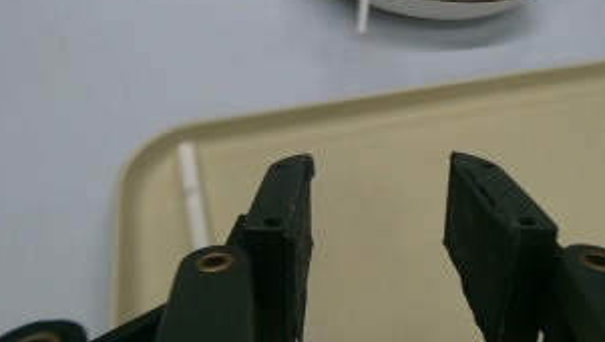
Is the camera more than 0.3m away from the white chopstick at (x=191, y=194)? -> No
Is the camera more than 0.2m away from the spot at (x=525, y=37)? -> Yes
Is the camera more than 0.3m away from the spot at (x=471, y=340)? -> No
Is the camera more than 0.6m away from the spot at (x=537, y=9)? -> No
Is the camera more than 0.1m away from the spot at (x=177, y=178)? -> Yes
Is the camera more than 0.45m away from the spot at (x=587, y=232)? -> No
